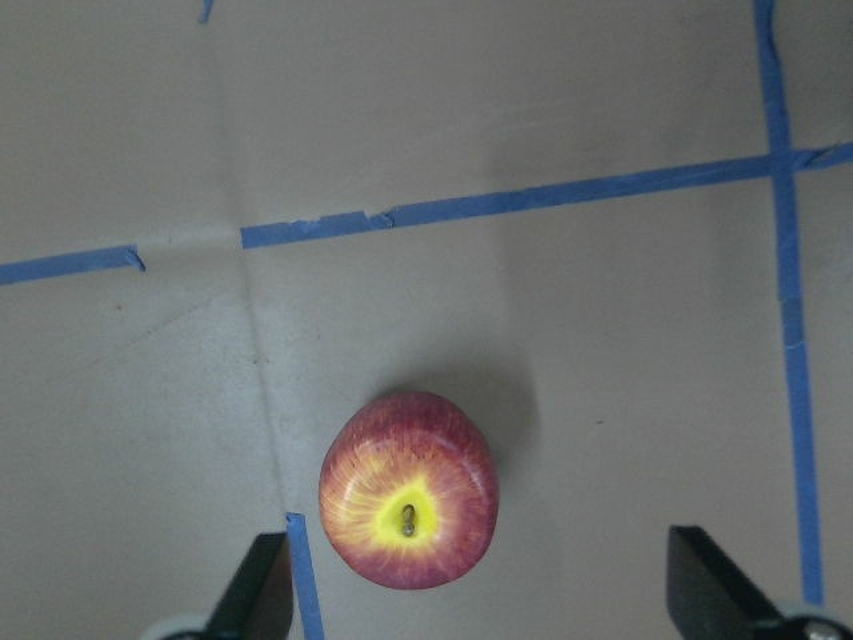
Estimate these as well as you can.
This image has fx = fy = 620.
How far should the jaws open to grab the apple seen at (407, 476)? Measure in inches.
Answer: It's about 2.8in across.
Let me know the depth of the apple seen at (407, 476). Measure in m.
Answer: 0.240m from the camera.
